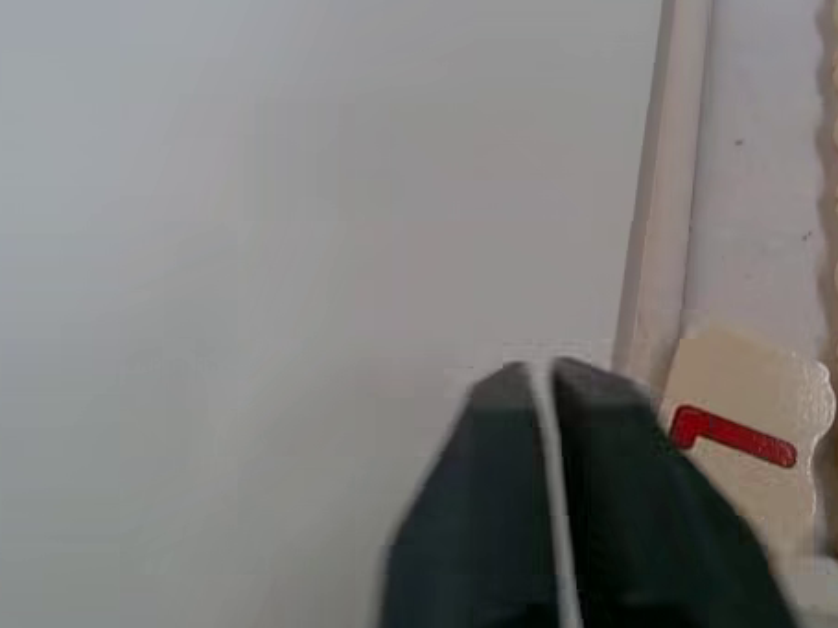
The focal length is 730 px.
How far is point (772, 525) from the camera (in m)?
0.114
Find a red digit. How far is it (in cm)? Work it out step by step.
Location: (691, 424)
Opposite edges: (671, 424), (796, 455)
Size in the image = √((796 - 671)² + (455 - 424)²) = 129 px
Physical size ≈ 2.0 cm
Depth = focal length × physical size / size in the image = 730 × 2.0 / 129 = 11.3 cm
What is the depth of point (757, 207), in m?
0.143
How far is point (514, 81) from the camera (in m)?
0.166
